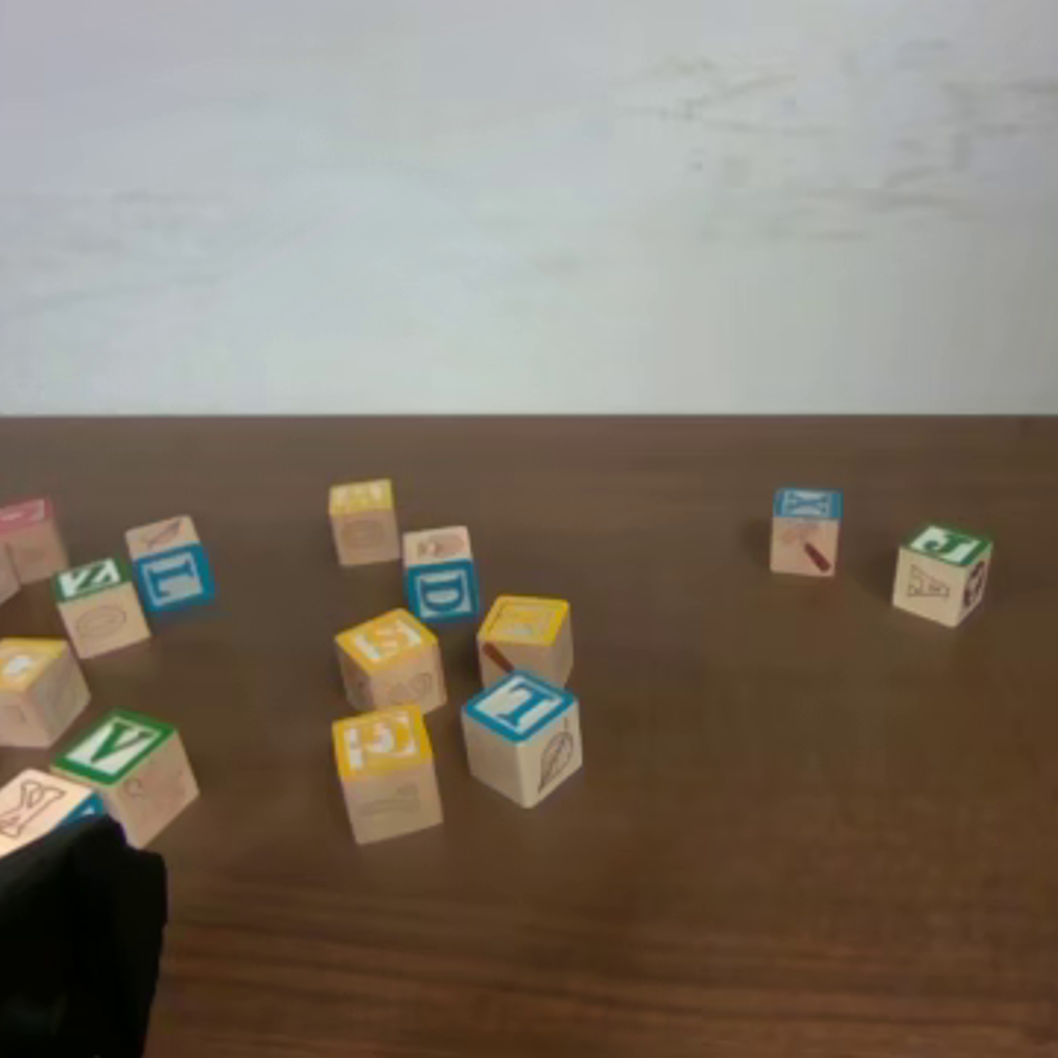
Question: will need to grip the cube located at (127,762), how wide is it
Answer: In reality, the cube located at (127,762) is 40 mm wide.

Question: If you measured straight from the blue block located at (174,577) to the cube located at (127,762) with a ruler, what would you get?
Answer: From the blue block located at (174,577) to the cube located at (127,762) it is 146 mm.

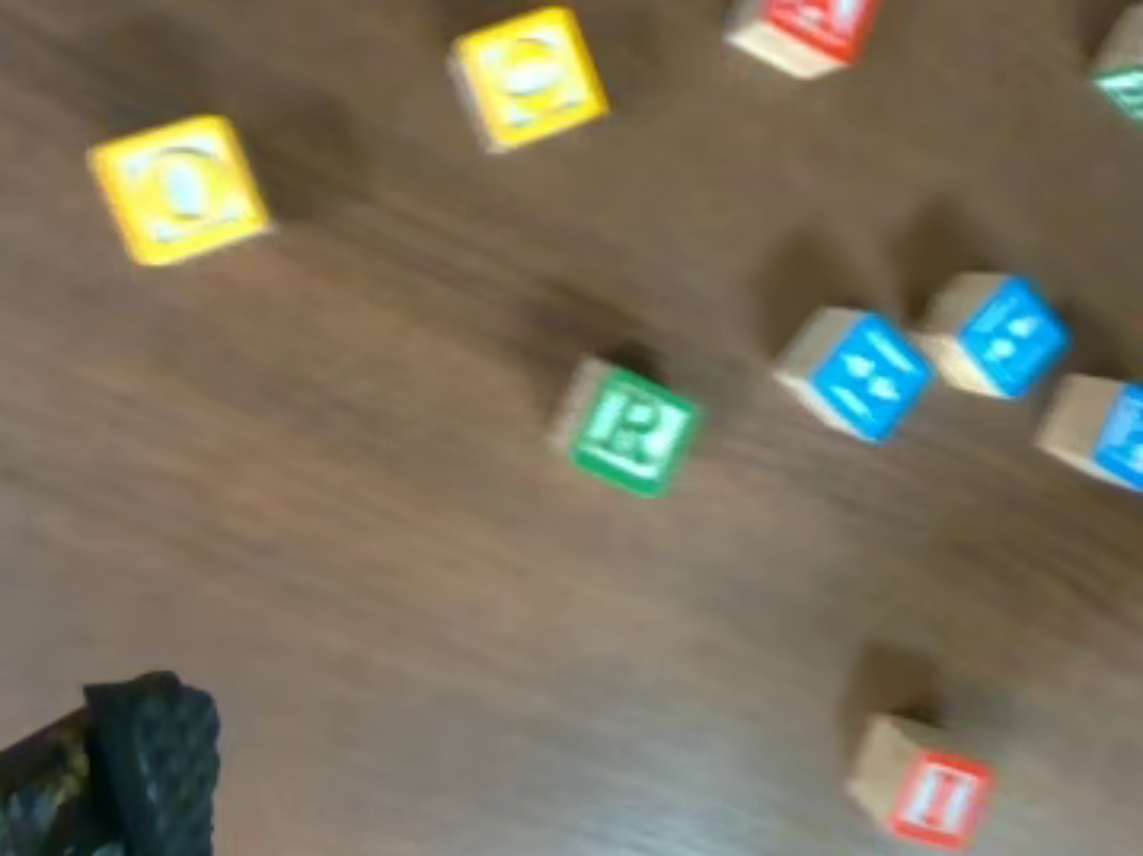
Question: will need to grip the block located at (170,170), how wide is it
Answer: In reality, the block located at (170,170) is 33 mm wide.

